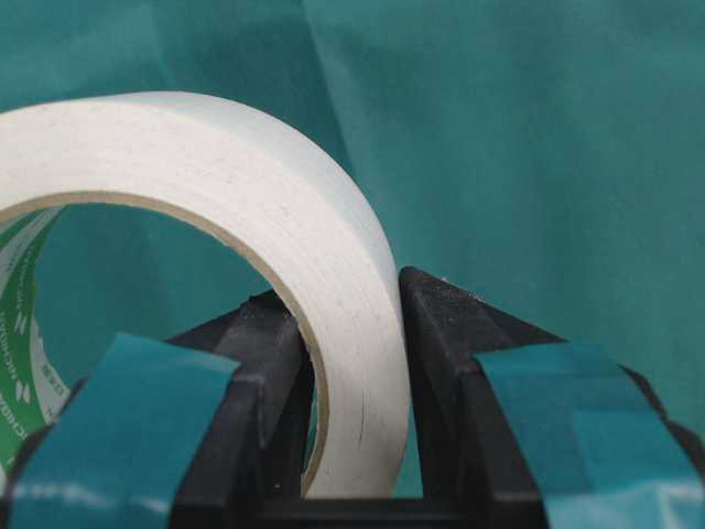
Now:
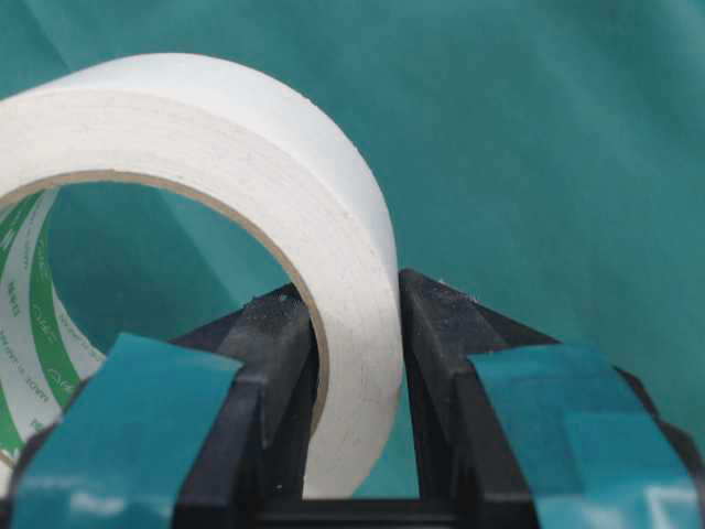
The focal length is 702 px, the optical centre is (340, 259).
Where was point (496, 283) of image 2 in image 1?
[595, 336]
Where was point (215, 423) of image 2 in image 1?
on the gripper
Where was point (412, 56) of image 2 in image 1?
[592, 109]
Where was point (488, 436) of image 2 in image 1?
on the gripper
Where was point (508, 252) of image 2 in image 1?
[615, 312]
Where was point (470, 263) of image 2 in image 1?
[579, 312]
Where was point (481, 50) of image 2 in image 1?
[656, 124]
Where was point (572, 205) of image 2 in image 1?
[686, 288]
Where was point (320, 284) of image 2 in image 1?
moved
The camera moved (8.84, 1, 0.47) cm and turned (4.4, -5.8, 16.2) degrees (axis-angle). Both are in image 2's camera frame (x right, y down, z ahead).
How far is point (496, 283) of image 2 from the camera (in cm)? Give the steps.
In image 1: (595, 336)
Lens distortion: small
Without the rotation = (595, 336) rotated by (-4.4, 5.8, -16.2) degrees = (700, 306)
Shift in x = 700 - 496 = 204 px
Pixels from centre = 700 - 340 = 360 px
Depth = (focal length * move right - pixels from centre * move ahead) / shift = (702 * 8.84 - 360 * 0.47) / 204 = (6205.68 - 169.2) / 204 = 6036.48 / 204 = 29.6 cm
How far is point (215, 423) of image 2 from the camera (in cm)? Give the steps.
In image 1: it moves with the camera, so can't triangulate
Depth by eye ≈ 7.6 cm
